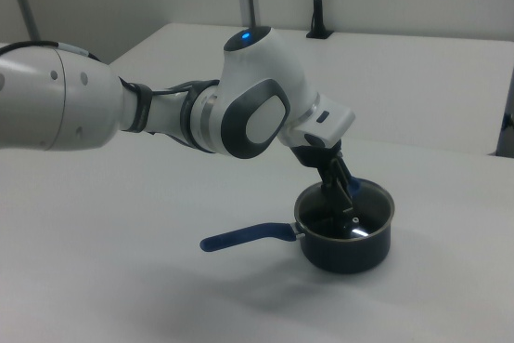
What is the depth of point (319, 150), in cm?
83.5
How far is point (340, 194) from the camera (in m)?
0.845
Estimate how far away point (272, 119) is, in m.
0.735
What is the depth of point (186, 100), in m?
0.785
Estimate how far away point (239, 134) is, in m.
0.717
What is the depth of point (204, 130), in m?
0.746
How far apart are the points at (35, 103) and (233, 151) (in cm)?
26.7
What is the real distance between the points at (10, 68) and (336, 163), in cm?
51.0
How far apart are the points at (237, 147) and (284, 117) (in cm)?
7.7
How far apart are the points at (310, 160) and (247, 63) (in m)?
0.198
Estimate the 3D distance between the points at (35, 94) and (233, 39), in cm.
30.1
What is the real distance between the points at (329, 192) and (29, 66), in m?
0.474
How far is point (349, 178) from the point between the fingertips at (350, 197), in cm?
4.1
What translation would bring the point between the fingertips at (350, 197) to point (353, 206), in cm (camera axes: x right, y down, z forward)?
-0.4, 1.1, -5.1
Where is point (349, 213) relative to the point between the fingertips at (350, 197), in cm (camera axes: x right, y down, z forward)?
-1.2, 2.1, -5.1
